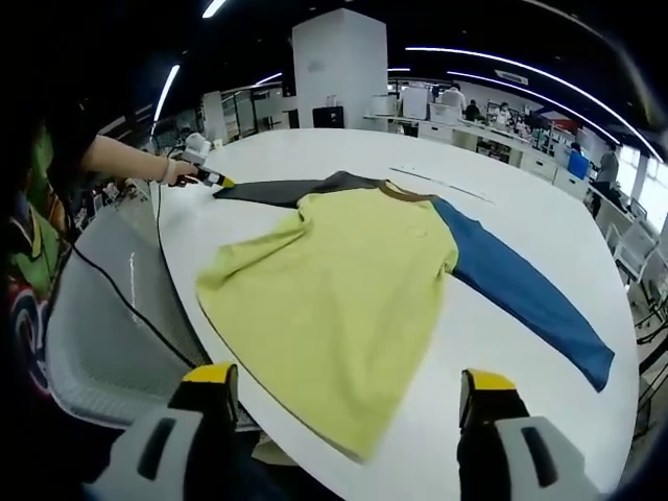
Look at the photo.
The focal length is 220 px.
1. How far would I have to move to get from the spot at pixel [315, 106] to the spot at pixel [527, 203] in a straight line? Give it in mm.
About 3012 mm apart.
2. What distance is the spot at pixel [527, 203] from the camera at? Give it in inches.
I'd estimate 17.0 in.
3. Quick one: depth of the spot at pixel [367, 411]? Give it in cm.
14.7 cm.
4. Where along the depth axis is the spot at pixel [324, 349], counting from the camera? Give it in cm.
That's 19.2 cm.
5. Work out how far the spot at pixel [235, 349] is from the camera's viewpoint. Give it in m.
0.192 m.
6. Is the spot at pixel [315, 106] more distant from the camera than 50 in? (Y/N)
Y
